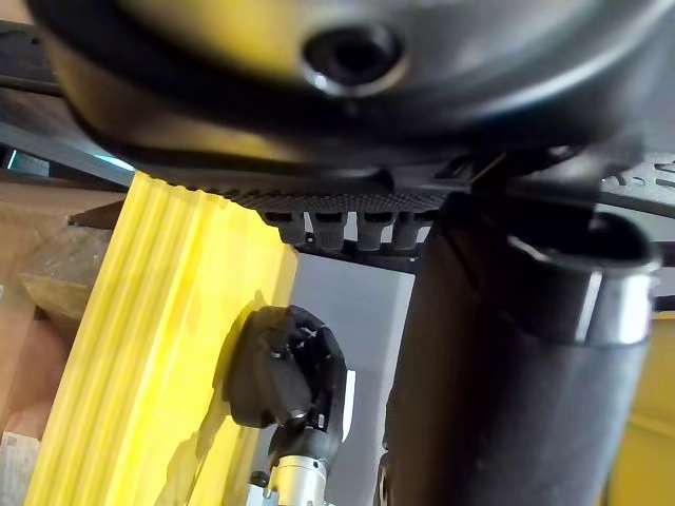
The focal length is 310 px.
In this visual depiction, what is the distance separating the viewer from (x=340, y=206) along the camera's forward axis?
0.083 metres

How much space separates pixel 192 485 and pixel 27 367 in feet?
0.925

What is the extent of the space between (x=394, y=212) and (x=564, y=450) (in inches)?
3.06

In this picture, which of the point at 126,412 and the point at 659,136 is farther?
the point at 126,412

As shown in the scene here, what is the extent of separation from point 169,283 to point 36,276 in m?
0.315

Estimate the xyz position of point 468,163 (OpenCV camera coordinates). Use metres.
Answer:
(0.020, -0.018, 0.053)

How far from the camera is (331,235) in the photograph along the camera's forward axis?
13.9 centimetres

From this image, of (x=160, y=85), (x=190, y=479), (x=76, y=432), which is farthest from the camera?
(x=190, y=479)

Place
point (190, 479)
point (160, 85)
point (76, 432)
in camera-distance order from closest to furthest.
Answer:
1. point (160, 85)
2. point (76, 432)
3. point (190, 479)

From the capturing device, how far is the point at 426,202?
3.01 inches

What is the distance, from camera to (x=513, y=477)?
0.173 ft

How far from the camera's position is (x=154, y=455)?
206 millimetres

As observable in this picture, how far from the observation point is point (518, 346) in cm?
4.8

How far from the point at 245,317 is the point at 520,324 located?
1.130 ft

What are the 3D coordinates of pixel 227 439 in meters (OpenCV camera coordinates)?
(-0.147, 0.201, 0.375)

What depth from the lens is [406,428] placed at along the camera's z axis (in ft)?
0.227

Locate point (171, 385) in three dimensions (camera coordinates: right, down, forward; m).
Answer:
(-0.120, 0.077, 0.211)

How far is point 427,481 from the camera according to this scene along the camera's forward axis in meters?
0.064

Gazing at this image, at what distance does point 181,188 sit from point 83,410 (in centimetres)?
14.3

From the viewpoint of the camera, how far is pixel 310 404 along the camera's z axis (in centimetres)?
28.5

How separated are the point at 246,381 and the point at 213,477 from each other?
133 millimetres

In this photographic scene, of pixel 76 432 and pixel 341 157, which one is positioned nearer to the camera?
pixel 341 157

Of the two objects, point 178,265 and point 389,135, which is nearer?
point 389,135
